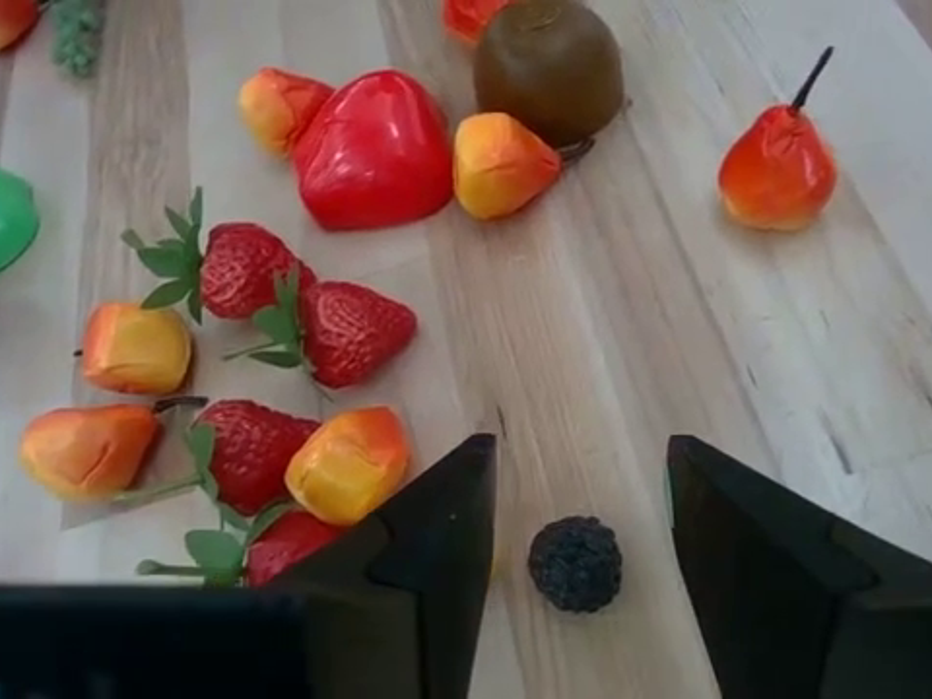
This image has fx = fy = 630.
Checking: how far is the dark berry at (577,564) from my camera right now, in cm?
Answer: 14.6 centimeters
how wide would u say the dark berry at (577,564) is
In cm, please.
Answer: 2.2 centimeters
